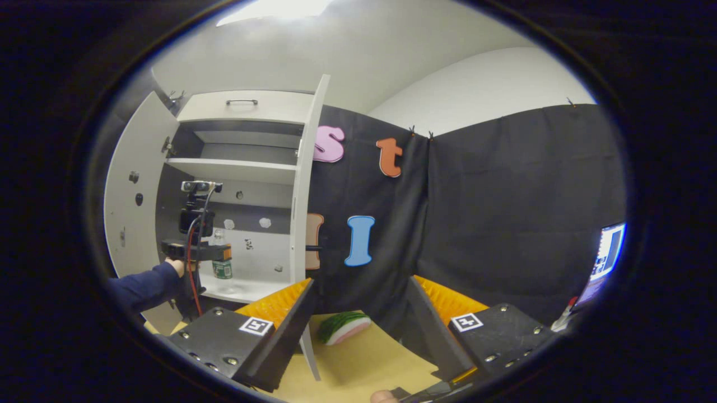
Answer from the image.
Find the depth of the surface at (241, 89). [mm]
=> 406 millimeters
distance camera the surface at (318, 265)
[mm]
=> 844 millimeters
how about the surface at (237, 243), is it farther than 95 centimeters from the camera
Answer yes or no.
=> no
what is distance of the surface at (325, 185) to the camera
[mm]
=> 873 millimeters
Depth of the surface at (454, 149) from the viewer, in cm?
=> 97 centimeters
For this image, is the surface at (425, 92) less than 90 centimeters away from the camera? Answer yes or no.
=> no
